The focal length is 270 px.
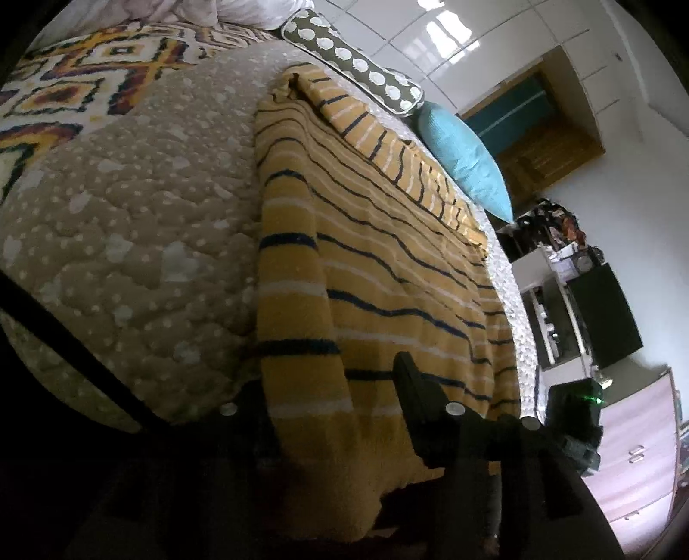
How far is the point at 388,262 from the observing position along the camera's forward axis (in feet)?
0.627

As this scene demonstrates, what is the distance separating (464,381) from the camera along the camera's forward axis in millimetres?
191

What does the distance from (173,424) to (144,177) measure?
0.108 metres

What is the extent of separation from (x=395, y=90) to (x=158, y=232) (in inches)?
25.56

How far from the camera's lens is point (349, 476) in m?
0.076

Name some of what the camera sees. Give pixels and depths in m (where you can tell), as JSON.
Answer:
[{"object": "beige dotted quilt", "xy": [129, 224], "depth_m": 0.080}, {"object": "bed", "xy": [402, 273], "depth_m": 0.202}, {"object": "patterned blanket", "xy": [65, 86]}, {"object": "dotted bolster", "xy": [352, 69], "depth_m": 0.475}, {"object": "teal cushion", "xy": [464, 160], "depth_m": 0.599}, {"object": "yellow knit sweater", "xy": [387, 259], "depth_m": 0.192}]

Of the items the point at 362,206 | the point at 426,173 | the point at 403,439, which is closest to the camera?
the point at 403,439

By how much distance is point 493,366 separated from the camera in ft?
0.830

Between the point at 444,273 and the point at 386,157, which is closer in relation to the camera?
the point at 444,273

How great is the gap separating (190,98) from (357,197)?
6.64 inches

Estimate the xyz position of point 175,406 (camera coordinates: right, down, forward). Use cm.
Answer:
(-6.1, 4.3, 7.6)

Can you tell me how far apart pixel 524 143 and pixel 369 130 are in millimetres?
3530

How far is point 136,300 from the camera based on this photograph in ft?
0.252

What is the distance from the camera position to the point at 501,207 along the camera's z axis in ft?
2.172

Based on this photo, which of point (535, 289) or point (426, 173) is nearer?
point (426, 173)

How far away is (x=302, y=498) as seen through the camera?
0.070 meters

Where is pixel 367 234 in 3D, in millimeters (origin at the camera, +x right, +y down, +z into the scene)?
(19, -40, 194)

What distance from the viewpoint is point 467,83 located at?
155.9cm
